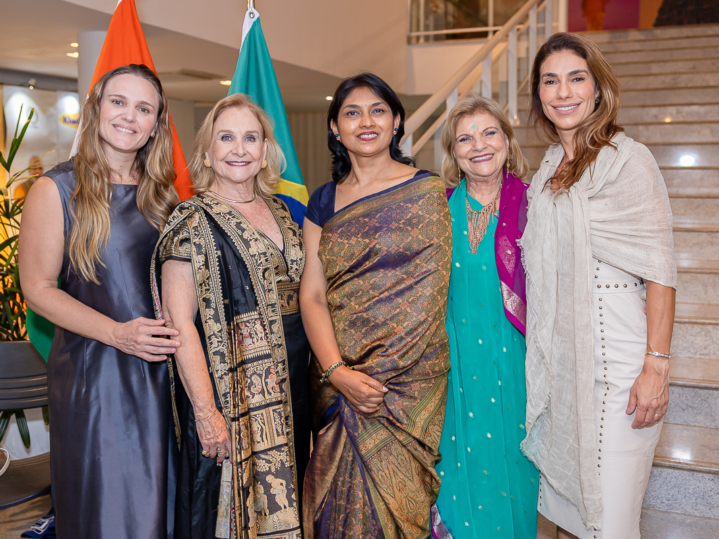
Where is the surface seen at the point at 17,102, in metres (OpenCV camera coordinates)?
(-3.61, -1.76, 6.60)

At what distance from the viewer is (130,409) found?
5.65ft

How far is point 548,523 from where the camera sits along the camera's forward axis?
2.45 metres

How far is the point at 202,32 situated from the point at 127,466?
148 inches

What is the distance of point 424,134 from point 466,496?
6.76ft

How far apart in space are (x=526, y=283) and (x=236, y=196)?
89 cm

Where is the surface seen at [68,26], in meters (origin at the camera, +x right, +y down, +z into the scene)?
(-1.99, -1.66, 4.29)

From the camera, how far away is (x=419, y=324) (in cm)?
184

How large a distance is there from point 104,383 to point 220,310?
38 cm

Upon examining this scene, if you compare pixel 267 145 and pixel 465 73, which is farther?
pixel 465 73

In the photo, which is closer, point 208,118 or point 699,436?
point 208,118

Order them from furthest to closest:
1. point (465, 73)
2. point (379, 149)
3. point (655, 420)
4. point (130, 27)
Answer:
point (465, 73)
point (130, 27)
point (379, 149)
point (655, 420)

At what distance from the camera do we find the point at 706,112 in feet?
14.7

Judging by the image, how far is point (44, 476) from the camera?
230 centimetres

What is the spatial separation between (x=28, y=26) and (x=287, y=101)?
4154 mm

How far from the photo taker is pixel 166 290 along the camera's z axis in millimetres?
1666

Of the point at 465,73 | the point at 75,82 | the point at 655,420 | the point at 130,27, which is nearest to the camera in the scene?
the point at 655,420

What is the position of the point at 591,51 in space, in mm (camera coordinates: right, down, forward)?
(624, -587, 1685)

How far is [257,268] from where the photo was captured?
5.67 ft

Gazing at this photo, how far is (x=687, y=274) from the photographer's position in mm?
3247

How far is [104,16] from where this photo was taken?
396 centimetres

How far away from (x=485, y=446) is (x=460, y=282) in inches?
20.0
